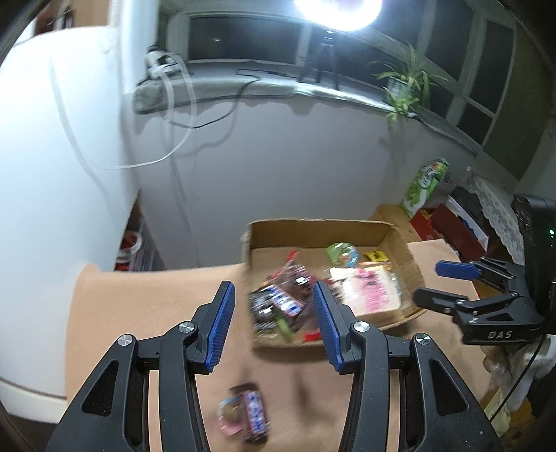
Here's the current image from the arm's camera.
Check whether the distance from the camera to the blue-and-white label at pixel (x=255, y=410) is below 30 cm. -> Yes
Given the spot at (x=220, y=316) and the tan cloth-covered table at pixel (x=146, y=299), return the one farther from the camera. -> The tan cloth-covered table at pixel (x=146, y=299)
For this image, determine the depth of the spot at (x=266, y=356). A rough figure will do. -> 23 cm
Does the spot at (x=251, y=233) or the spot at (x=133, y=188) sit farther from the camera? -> The spot at (x=133, y=188)
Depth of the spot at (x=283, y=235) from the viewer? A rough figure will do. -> 32 cm
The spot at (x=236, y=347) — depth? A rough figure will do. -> 23 cm
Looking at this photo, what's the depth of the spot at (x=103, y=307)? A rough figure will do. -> 22 cm
